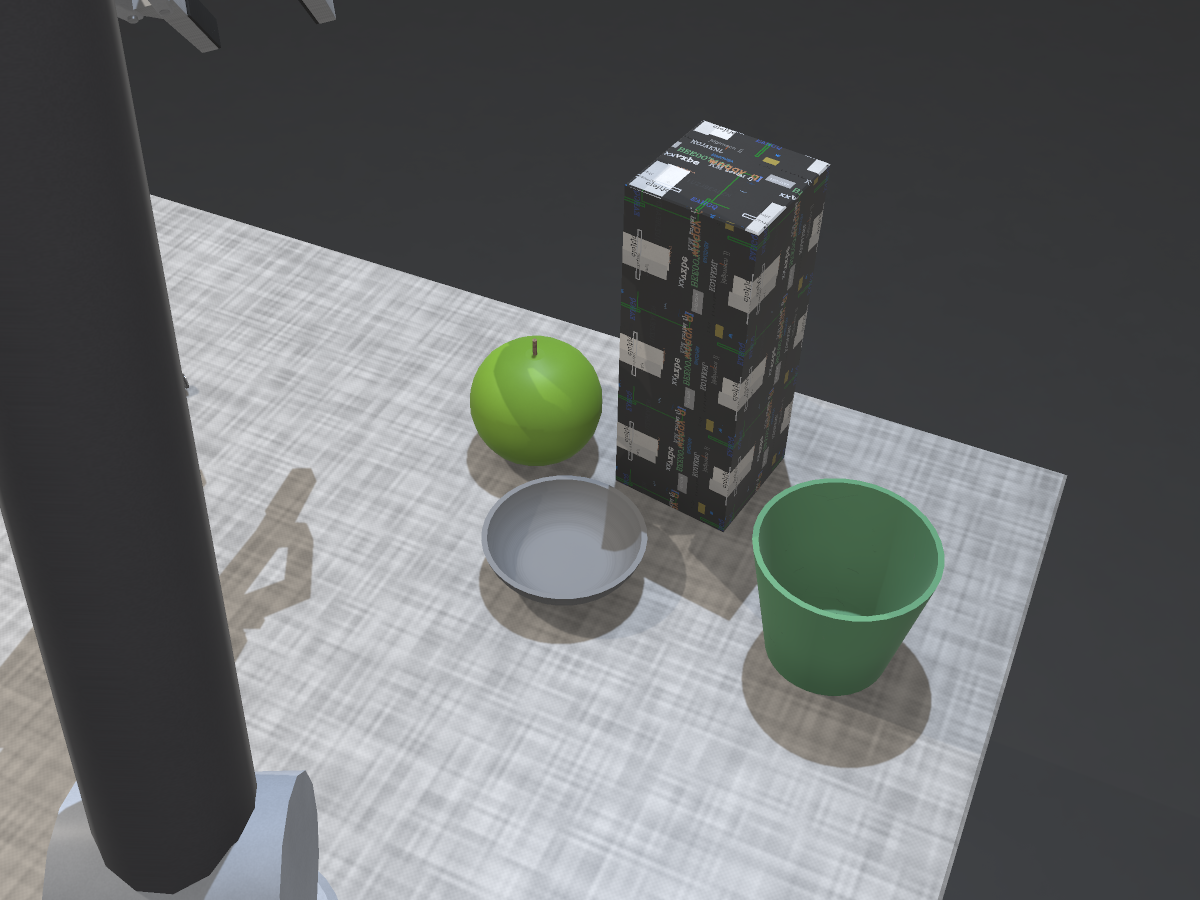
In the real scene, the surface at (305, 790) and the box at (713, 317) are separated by 29.1 cm, point to point.
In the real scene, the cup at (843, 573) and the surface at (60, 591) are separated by 41.4 cm, point to point.
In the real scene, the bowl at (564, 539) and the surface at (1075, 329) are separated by 145.0 cm, point to point.
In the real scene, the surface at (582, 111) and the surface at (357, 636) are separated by 186.0 cm, point to point.
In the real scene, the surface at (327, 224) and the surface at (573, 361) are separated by 148.5 cm, point to point.
